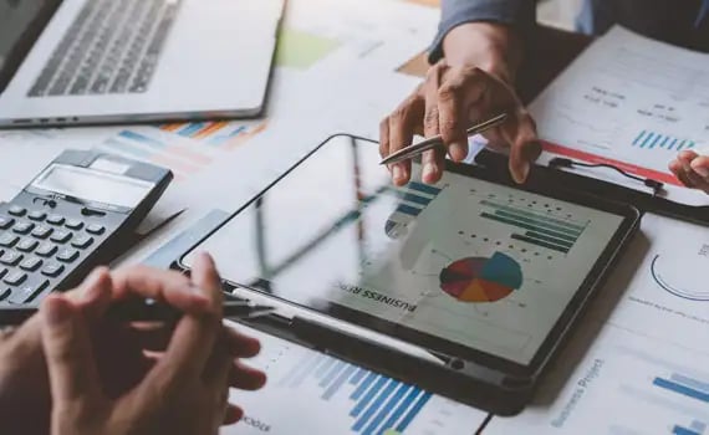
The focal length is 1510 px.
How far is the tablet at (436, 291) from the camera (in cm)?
111.0
